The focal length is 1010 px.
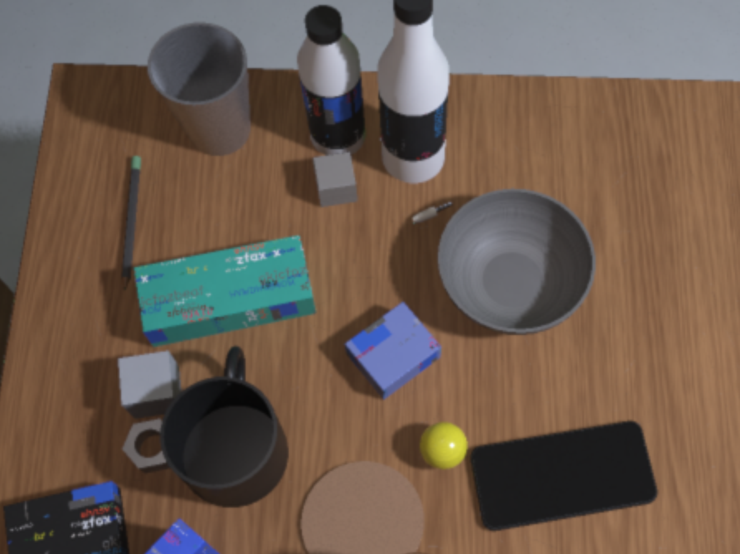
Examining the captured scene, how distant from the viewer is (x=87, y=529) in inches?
32.31

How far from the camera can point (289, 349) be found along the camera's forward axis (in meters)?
0.907

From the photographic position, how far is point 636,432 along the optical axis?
854mm

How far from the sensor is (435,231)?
3.115 ft

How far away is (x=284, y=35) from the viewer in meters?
1.794

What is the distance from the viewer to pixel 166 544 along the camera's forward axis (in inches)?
30.28

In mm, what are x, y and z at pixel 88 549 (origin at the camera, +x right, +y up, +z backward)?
(-222, -217, -814)

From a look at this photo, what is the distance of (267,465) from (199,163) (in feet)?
1.075

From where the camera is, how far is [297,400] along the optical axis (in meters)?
0.887

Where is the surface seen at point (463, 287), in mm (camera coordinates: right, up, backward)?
(85, -10, -912)

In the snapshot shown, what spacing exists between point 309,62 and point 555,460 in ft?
1.295

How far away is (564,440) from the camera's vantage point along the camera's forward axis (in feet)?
2.801

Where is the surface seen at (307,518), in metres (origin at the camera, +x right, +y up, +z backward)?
(-0.052, -0.201, -0.841)

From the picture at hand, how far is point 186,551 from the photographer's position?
766 mm
